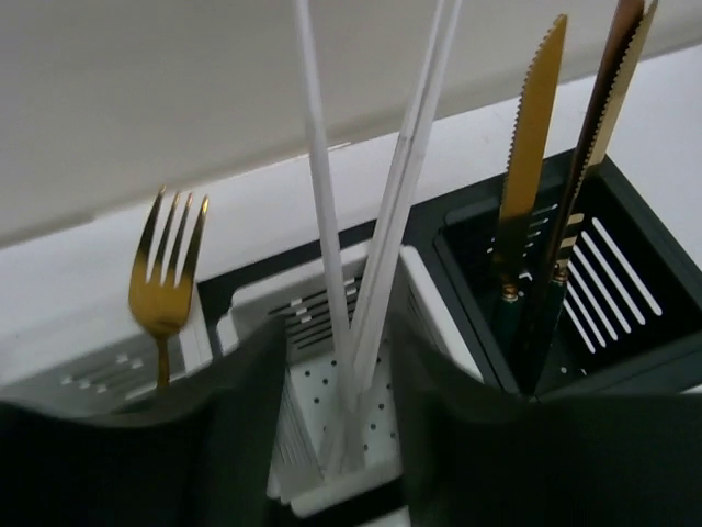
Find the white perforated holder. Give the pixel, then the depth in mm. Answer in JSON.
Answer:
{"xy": [433, 302], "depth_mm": 166}

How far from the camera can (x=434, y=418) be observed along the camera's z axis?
62 millimetres

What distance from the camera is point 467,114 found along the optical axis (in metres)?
0.38

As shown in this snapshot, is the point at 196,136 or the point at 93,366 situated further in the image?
the point at 196,136

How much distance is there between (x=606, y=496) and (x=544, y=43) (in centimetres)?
16.7

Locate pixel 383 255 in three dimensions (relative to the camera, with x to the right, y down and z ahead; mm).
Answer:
(12, -4, 174)

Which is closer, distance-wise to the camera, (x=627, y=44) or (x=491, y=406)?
(x=491, y=406)

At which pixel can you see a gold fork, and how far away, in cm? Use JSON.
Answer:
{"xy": [161, 303], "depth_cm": 16.2}

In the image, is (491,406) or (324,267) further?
(324,267)

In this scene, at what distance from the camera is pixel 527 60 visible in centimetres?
36.4

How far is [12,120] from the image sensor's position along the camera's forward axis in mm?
266

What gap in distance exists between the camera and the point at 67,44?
23.8 cm

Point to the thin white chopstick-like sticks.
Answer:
(383, 221)

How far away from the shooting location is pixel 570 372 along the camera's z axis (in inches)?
9.63

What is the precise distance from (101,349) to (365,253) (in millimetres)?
112

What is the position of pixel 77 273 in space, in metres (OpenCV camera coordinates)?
(-0.215, 0.006, 0.335)

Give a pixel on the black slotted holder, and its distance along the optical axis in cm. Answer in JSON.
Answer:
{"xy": [647, 298], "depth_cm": 17.8}

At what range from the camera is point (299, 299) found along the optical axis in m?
0.19

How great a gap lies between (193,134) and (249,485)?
28.9cm

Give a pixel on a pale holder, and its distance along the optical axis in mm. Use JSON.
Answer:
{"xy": [100, 374], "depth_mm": 187}

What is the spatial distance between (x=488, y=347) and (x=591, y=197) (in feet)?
0.29

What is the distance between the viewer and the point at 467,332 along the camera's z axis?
16.0 cm
